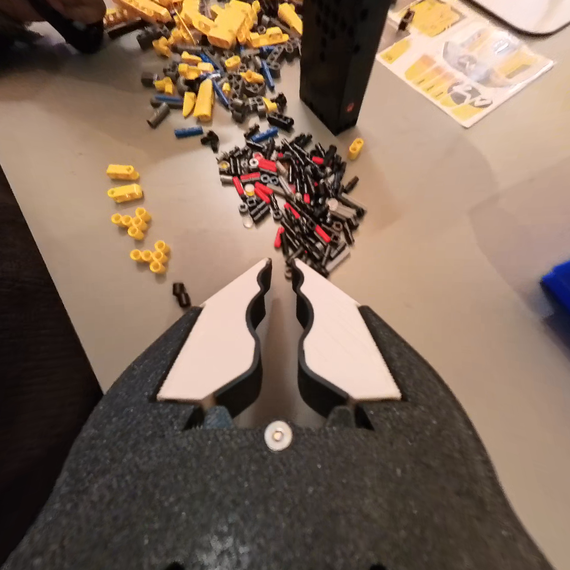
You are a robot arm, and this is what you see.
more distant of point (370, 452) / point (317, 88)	point (317, 88)
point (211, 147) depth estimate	0.21 metres
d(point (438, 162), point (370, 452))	0.23 metres
